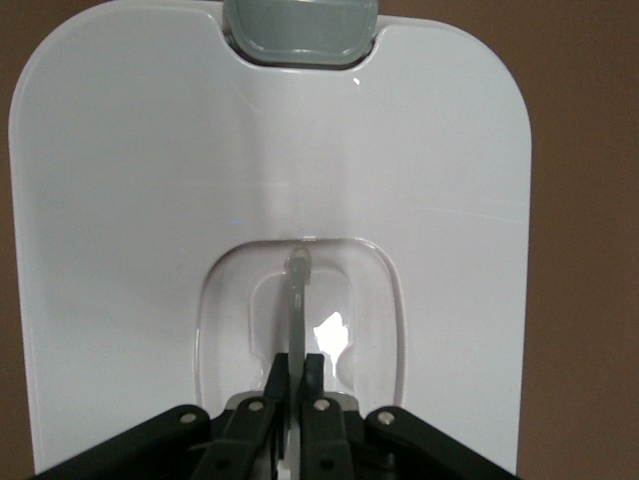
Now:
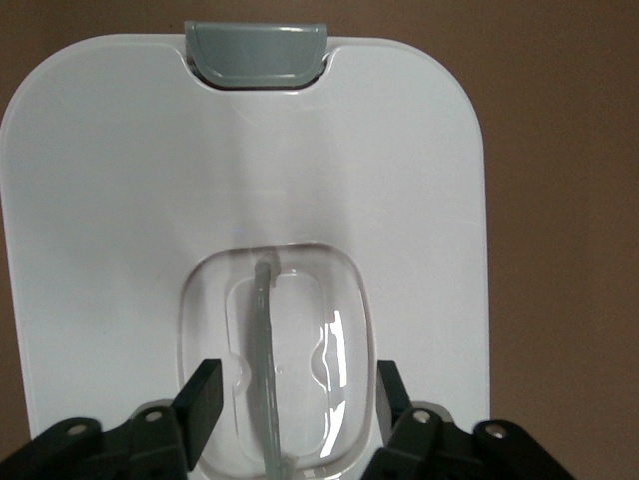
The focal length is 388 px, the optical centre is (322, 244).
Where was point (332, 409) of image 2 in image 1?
hidden
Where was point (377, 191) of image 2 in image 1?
[418, 186]
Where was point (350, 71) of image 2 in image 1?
[398, 53]
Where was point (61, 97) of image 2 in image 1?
[81, 63]
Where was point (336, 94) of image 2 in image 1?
[381, 78]
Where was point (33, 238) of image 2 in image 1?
[44, 219]
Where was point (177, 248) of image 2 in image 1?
[200, 237]
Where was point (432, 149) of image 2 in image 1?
[478, 143]
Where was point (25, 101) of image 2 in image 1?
[41, 66]
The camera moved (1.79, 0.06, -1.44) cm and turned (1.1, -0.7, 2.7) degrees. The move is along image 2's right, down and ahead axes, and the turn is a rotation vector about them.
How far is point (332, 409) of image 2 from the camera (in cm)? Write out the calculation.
Same point in image 1: hidden, so can't triangulate
Estimated depth ≈ 20.4 cm
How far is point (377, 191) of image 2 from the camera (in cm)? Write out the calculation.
Same point in image 1: (418, 186)
Lens distortion: small
Without the rotation = (418, 186) rotated by (-1.1, 0.7, -2.7) degrees = (420, 189)
Disparity in x = 420 − 377 = 43 px
Pixels from centre = 420 − 322 = 98 px
Depth = (focal length × move right − pixels from centre × move ahead) ÷ disparity = (388 × 1.79 − 98 × (-1.44)) ÷ 43 = (694.52 − (-141.12)) ÷ 43 = 835.64 ÷ 43 = 19.4 cm
